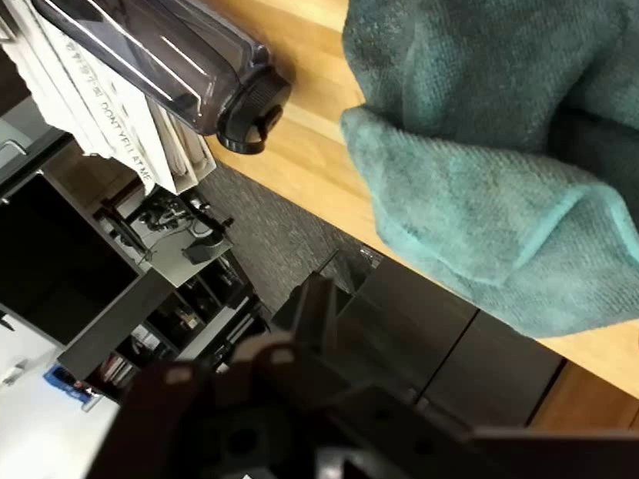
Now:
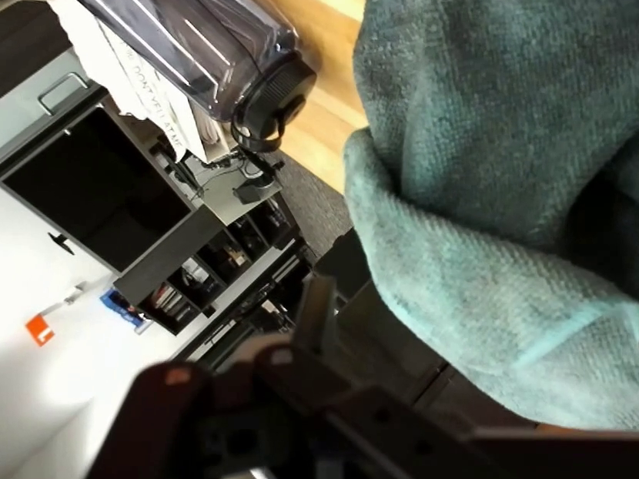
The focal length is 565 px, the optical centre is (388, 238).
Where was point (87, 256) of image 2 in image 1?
[28, 331]
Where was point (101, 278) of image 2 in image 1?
[43, 354]
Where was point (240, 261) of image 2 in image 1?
[193, 324]
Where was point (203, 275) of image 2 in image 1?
[154, 341]
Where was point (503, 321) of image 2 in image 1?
[504, 222]
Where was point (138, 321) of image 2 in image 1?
[86, 397]
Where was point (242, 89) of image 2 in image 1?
[223, 102]
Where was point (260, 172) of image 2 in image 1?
[209, 230]
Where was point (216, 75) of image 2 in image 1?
[199, 89]
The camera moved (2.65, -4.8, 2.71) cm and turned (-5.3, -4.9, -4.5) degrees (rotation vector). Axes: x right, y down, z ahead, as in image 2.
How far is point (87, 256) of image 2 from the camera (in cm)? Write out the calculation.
Match in image 1: (28, 331)
Lens distortion: small
Corrected for the turn = (28, 331) rotated by (5.3, 4.9, 4.5) degrees = (91, 250)
Disparity in y = 250 − 256 = -6 px, too small to triangulate
Depth ≈ 451.1 cm
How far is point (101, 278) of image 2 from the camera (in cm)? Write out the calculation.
Match in image 1: (43, 354)
Lens distortion: small
Corrected for the turn = (43, 354) rotated by (5.3, 4.9, 4.5) degrees = (104, 272)
Disparity in y = 272 − 278 = -6 px, too small to triangulate
Depth ≈ 475.9 cm
